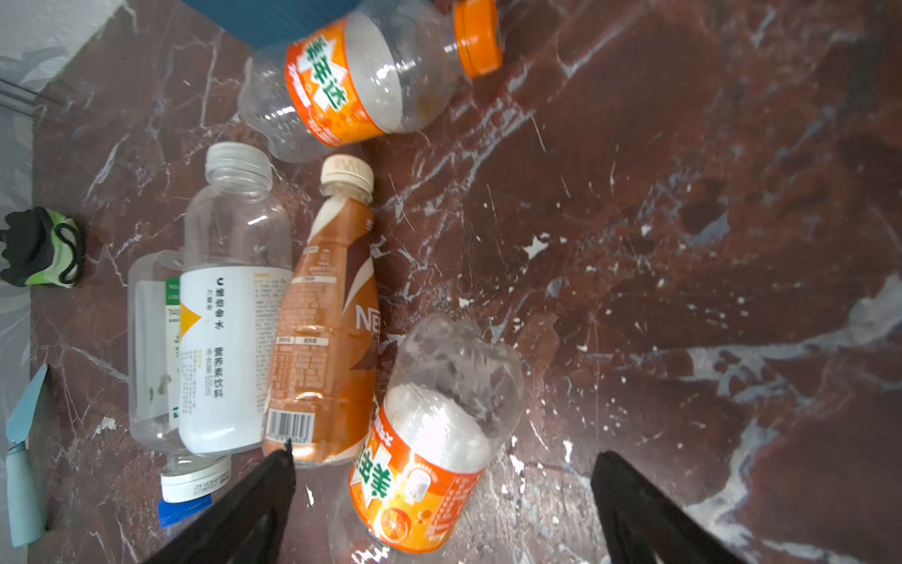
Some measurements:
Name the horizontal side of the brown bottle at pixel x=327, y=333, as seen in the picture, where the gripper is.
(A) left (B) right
B
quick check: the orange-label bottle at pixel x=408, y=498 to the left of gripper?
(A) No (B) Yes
B
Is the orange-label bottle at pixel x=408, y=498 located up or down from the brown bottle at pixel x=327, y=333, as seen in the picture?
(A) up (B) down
B
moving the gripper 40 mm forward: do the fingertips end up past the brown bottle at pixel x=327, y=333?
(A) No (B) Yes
A
